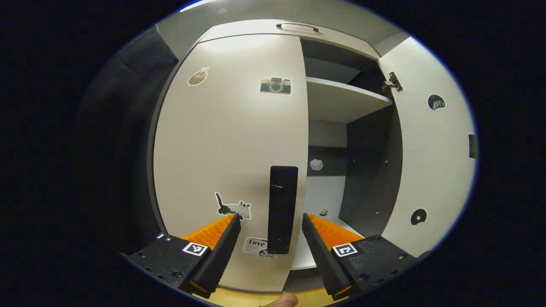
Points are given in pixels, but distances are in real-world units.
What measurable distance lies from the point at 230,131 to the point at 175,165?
0.339 ft

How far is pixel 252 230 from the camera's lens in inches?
6.76

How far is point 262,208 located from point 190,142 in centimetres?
14.5

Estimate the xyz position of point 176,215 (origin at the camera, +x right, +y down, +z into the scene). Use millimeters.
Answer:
(-161, 115, 167)

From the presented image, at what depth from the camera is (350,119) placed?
16.06 inches

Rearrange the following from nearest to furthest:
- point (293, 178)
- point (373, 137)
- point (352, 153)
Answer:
point (293, 178)
point (373, 137)
point (352, 153)

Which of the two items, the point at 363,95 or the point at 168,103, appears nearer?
the point at 168,103

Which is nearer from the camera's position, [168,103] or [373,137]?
[168,103]

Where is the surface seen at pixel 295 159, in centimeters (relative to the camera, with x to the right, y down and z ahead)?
(2.9, 0.6, 17.2)

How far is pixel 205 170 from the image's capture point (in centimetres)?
16.9

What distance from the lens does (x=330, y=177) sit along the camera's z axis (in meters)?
0.484

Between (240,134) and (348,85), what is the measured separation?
0.794ft

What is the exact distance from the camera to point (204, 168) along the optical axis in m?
0.169

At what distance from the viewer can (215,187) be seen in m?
0.170

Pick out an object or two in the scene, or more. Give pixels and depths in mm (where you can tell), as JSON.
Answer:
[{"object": "cabinet", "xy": [298, 34]}, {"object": "shelf", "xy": [341, 100], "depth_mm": 274}]

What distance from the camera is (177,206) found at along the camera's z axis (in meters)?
0.167

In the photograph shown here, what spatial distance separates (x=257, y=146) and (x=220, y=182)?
0.074 metres

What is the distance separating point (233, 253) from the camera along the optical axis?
172 millimetres
